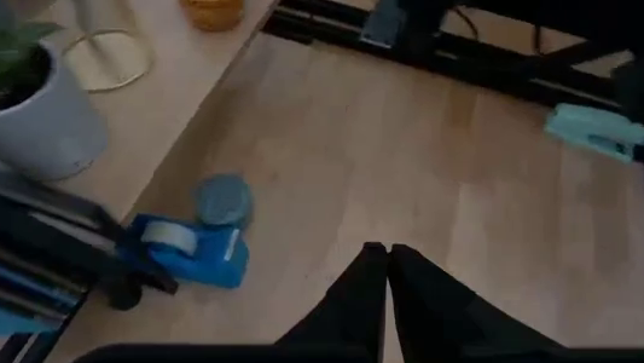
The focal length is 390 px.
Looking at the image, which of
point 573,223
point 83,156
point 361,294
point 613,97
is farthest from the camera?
point 613,97

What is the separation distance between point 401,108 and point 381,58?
0.333 ft

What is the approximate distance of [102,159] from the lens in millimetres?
316

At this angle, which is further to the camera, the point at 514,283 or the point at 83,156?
the point at 514,283

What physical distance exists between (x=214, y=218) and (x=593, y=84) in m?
0.567

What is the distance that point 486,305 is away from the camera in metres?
0.066

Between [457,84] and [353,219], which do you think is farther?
[457,84]

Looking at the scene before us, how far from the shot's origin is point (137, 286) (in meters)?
0.403

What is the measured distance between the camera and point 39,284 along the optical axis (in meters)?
0.267

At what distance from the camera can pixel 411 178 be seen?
0.490 m

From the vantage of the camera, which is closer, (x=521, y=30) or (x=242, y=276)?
(x=242, y=276)

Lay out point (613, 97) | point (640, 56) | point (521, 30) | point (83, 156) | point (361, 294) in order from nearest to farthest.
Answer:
1. point (361, 294)
2. point (83, 156)
3. point (640, 56)
4. point (613, 97)
5. point (521, 30)

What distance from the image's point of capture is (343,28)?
615 millimetres

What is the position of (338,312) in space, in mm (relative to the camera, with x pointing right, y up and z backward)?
(3, -22, -65)

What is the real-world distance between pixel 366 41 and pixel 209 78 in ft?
1.008

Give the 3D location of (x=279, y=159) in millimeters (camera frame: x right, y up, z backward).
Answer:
(-52, 28, -500)

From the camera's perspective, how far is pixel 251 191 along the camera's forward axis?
0.475m

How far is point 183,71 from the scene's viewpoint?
14.42 inches

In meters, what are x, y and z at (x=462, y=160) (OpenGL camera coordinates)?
(0.186, 0.028, -0.507)

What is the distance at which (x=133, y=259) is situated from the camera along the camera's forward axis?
321mm

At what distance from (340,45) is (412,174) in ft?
0.818

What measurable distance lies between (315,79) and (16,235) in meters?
0.413

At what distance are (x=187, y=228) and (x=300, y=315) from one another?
142mm
